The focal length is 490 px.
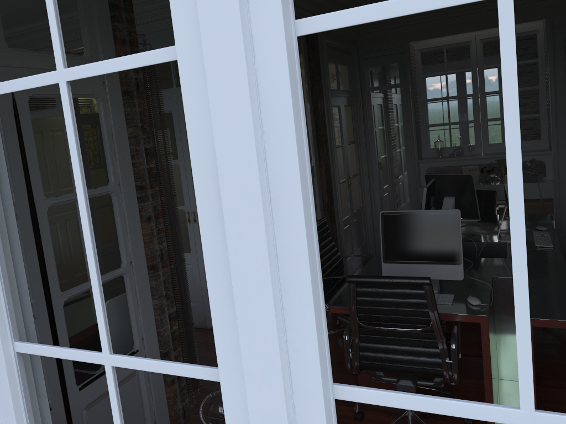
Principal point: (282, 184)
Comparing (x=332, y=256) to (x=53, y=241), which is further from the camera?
(x=332, y=256)

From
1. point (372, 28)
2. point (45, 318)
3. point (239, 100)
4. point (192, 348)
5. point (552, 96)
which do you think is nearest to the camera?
point (239, 100)

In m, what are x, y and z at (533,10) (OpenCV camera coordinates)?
(2.75, -1.91, 5.37)

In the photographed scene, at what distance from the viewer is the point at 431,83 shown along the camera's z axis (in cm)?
627

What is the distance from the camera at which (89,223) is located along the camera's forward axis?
0.92 metres

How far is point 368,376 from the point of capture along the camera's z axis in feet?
10.8

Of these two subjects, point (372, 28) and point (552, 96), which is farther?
point (372, 28)

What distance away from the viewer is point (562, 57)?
5.32 metres

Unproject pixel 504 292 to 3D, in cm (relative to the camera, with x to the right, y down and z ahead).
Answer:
(139, 68, 307)

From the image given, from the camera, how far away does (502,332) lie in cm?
311

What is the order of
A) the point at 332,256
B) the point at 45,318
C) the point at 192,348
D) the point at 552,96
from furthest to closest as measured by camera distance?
the point at 552,96
the point at 332,256
the point at 192,348
the point at 45,318

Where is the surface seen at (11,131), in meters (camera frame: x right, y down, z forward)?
(-1.11, -0.22, 2.01)

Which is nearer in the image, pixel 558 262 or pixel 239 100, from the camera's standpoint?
pixel 239 100

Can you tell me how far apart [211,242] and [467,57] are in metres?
6.02

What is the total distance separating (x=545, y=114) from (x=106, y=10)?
516 centimetres

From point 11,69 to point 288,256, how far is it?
1.81 meters

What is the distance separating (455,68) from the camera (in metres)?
6.12

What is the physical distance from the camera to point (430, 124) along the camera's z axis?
6.33 meters

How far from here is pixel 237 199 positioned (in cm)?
73

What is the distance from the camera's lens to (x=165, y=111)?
4.45 m

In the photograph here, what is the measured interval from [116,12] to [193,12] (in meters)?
2.06

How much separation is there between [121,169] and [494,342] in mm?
2411

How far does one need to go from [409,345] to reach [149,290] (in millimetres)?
1423
